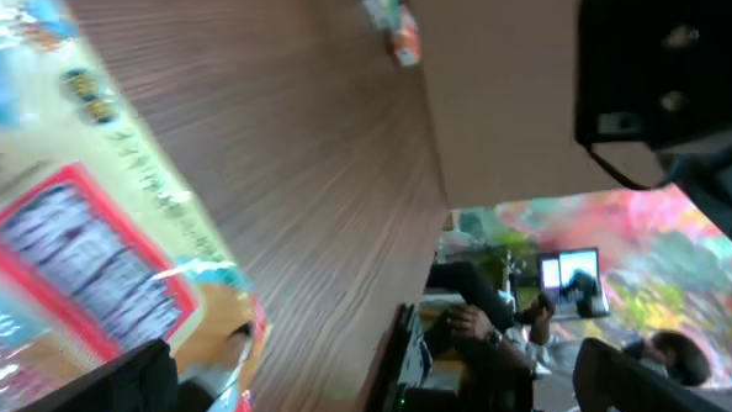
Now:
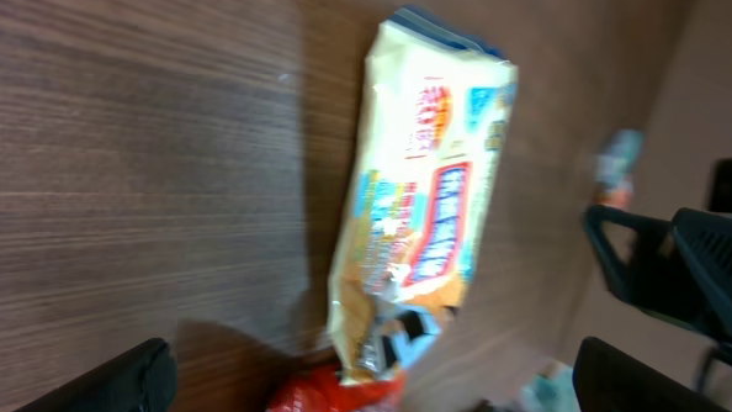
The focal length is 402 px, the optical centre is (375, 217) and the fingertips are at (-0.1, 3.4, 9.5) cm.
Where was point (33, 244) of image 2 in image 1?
out of view
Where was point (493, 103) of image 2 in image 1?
[18, 46]
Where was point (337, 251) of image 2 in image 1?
out of view
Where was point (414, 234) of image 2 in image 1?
[51, 340]
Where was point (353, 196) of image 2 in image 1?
out of view
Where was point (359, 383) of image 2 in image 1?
out of view
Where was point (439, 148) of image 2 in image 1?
out of view
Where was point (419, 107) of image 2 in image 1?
out of view
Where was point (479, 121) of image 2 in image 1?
[11, 100]
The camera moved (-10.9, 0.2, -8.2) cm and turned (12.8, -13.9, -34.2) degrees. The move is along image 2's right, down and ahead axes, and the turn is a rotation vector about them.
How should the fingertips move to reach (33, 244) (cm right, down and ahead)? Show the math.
Match in image 1: out of view, so can't triangulate
Depth by eye: about 12.7 cm
Right of the camera: about -11.0 cm
Down from the camera: about 0.9 cm
From the fingertips = (right, down, depth) - fingertips = (-11.0, 0.9, 12.7) - (-0.1, 3.4, 9.5) = (-10.9, -2.5, 3.2) cm
Between the fingers? no
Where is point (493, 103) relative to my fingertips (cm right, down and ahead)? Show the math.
Match in image 1: (18, 46)
Lens distortion: small
Corrected for the turn = (18, 46) rotated by (-12.8, 13.9, 34.2) degrees = (278, 47)
Parallax in x = 278 - 493 = -215 px
Pixels from centre = 278 - 375 = -97 px
Depth = (focal length * move right - pixels from centre * move ahead) / parallax = (402 * (-10.9) - (-97) * (-8.2)) / (-215) = (-4381.8 - 795.4) / (-215) = -5177.2 / (-215) = 24.1 cm
Right of the camera = (x - centre x) * depth / focal length = (493 - 375) * 24.1 / 402 = 7.1 cm
Down from the camera = (y - centre y) * depth / focal length = (103 - 217) * 24.1 / 402 = -6.8 cm
From the fingertips = (right, down, depth) - fingertips = (7.1, -6.8, 24.1) - (-0.1, 3.4, 9.5) = (7.2, -10.2, 14.6) cm
Between the fingers? no
